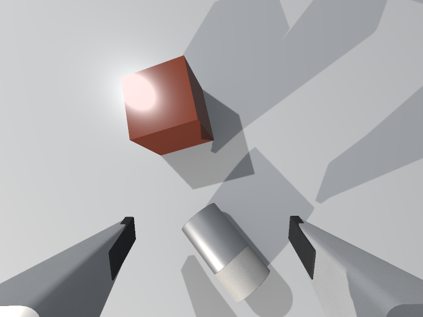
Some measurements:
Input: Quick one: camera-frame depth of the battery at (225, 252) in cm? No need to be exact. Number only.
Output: 13
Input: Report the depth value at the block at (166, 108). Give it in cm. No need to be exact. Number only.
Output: 14
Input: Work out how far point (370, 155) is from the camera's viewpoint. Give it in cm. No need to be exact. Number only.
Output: 15
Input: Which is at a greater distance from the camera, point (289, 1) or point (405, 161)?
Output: point (289, 1)
